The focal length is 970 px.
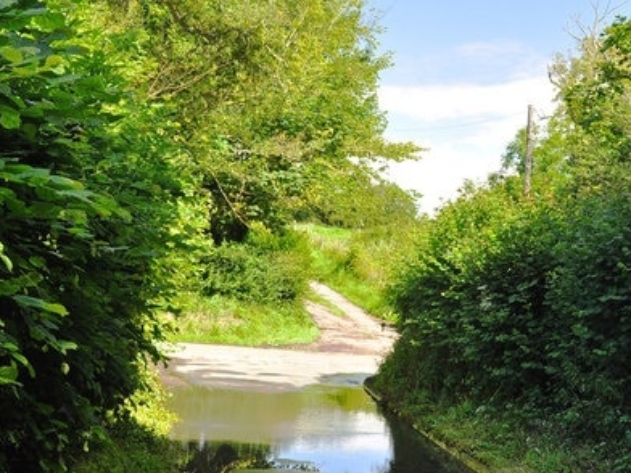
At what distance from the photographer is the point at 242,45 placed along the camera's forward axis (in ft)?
63.8

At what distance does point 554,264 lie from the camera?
15.8m

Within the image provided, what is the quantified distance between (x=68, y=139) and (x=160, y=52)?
16714 millimetres

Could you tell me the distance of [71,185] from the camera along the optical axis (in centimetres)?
299

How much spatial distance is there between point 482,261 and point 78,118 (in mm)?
14348

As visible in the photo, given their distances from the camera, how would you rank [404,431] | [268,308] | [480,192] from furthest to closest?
[268,308], [480,192], [404,431]

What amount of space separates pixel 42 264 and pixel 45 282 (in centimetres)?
79

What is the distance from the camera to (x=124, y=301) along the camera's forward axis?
6456 mm

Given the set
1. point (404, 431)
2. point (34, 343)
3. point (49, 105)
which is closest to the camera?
point (49, 105)

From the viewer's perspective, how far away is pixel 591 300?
498 inches

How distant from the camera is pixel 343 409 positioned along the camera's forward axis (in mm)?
20730

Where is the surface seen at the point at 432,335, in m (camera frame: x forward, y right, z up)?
(20.05, 2.40, -2.04)

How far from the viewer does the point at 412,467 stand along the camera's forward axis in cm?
1453

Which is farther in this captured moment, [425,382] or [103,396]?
[425,382]

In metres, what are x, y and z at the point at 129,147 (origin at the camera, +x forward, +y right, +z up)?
(6.58, -1.27, 0.61)

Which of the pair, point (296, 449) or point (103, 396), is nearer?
point (103, 396)

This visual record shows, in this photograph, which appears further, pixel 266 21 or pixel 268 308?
pixel 268 308

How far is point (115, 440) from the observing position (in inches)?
410

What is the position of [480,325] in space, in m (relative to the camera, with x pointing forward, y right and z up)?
(17.32, 2.92, -1.58)

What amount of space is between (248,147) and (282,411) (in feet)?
47.2

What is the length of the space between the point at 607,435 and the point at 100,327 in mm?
9041

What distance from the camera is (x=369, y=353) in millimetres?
34473

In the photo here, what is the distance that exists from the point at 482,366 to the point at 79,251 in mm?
13654
